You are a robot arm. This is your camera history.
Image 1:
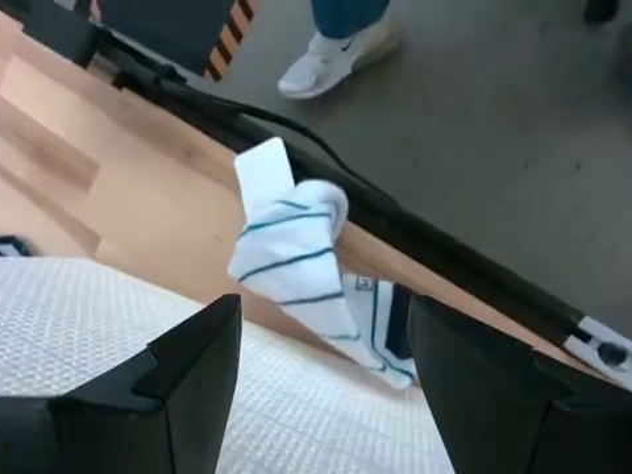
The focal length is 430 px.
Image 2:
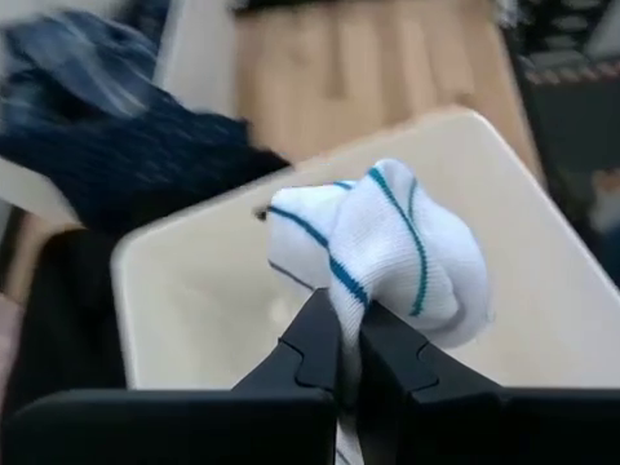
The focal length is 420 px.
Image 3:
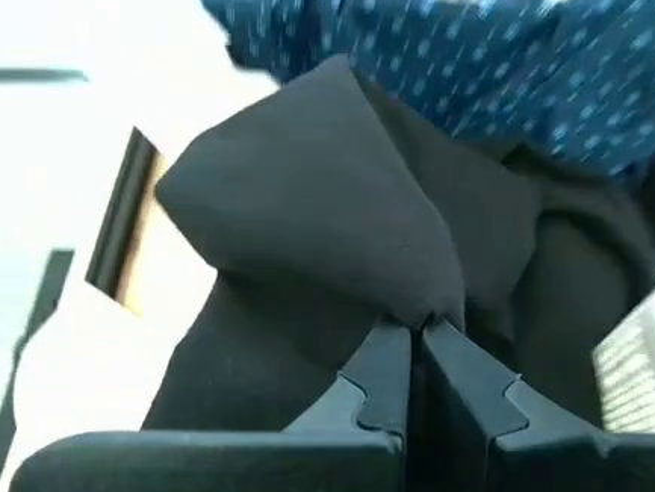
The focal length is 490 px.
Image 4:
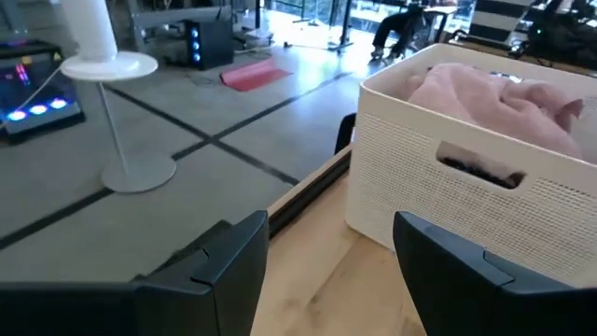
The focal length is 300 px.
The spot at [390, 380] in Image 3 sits 71 mm from the camera.
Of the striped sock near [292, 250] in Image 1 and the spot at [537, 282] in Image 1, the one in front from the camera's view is the striped sock near [292, 250] in Image 1.
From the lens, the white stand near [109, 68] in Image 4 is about 1361 mm away.
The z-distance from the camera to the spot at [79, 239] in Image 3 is 433 mm.
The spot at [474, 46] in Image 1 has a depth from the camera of 991 mm.
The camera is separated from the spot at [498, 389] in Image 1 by 71 mm.
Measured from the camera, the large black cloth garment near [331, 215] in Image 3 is 128 mm away.
